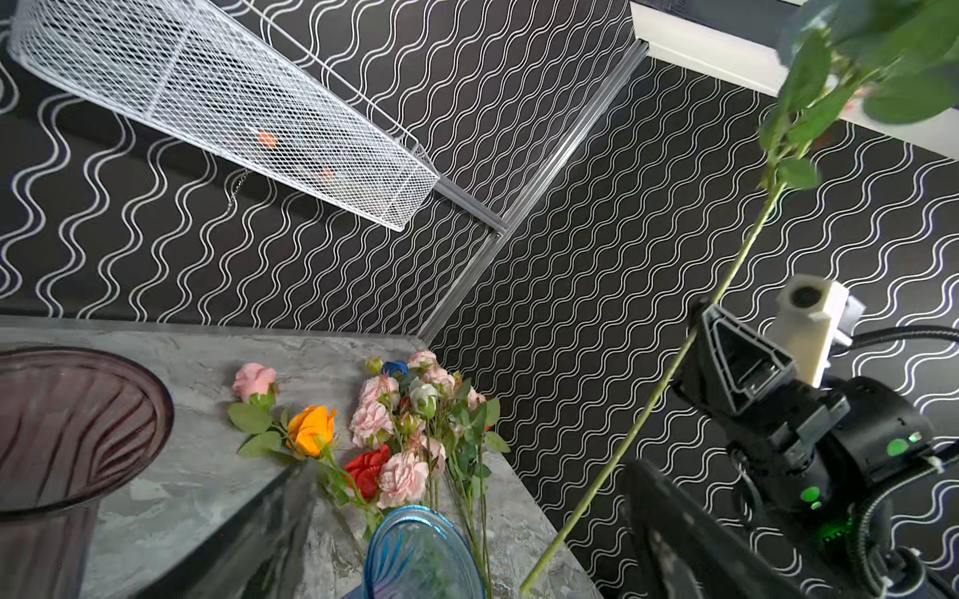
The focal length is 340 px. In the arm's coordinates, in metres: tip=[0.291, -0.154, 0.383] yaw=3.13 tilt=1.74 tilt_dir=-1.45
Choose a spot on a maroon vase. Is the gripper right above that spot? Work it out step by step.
Maroon vase: at (85, 406)
Spot straight below the gripper: below the picture
Offset right in the picture: about -0.161 m
Offset up in the picture: about 0.098 m
Picture right, in the arm's axes = (cos(yaw), sin(yaw)) = (cos(3.13), sin(3.13)) = (-1.000, 0.012)
Picture up, in the arm's axes = (-sin(yaw), cos(yaw)) = (-0.012, -1.000)
Move = offset right * picture right + offset up * picture up = -0.161 * (-1.000, 0.012) + 0.098 * (-0.012, -1.000) = (0.160, -0.100) m
Target = tip + move = (0.291, -0.154) + (0.160, -0.100) = (0.451, -0.254) m
Distance to move = sqrt(0.160^2 + (-0.100)^2) = 0.189 m
Lined up (within 0.02 m)? 0.189 >= 0.02, so no
